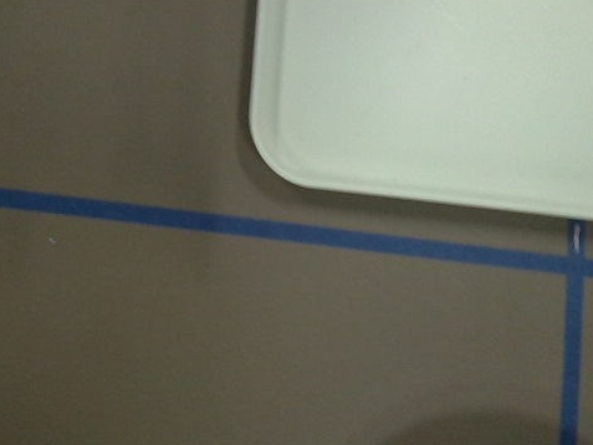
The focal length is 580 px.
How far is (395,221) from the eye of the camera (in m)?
0.32

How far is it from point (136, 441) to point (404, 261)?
170 mm

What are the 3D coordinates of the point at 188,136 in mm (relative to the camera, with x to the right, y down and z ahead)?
(-58, -46, 309)

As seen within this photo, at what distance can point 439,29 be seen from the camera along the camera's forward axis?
0.33 meters

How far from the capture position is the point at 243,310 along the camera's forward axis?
304 millimetres

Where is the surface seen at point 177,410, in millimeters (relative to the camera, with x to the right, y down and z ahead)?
(-62, 98, 295)

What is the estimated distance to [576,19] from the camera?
339 millimetres

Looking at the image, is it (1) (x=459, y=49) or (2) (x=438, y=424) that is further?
(1) (x=459, y=49)

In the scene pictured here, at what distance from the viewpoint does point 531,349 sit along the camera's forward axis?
1.048 feet

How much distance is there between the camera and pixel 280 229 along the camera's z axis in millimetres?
309

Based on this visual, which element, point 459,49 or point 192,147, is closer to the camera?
point 192,147

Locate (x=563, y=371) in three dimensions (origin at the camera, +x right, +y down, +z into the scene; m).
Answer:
(0.145, 0.081, 0.320)

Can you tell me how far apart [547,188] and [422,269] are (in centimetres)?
8.2

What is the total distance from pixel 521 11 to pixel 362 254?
0.541 feet

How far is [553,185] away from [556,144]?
0.92 inches

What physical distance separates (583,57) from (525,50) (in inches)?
1.35

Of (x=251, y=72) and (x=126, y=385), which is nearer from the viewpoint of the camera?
(x=126, y=385)

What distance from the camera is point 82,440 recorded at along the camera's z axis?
0.29m

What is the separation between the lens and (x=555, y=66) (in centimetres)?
33.5

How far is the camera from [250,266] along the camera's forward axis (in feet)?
1.01

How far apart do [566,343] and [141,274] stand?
233 mm
